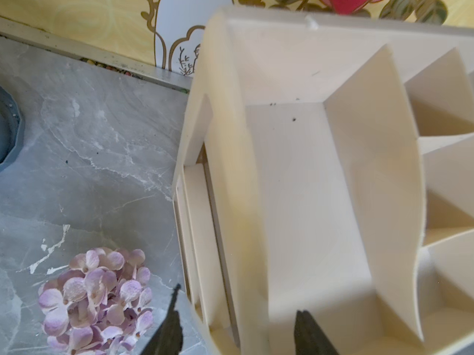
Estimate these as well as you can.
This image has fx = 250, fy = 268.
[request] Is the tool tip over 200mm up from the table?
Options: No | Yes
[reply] Yes
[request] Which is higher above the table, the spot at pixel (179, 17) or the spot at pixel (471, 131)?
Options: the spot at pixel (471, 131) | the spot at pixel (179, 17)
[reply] the spot at pixel (471, 131)
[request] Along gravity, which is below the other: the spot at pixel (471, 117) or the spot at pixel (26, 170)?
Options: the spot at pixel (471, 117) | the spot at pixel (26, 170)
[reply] the spot at pixel (26, 170)
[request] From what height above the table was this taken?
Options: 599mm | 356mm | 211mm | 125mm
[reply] 356mm
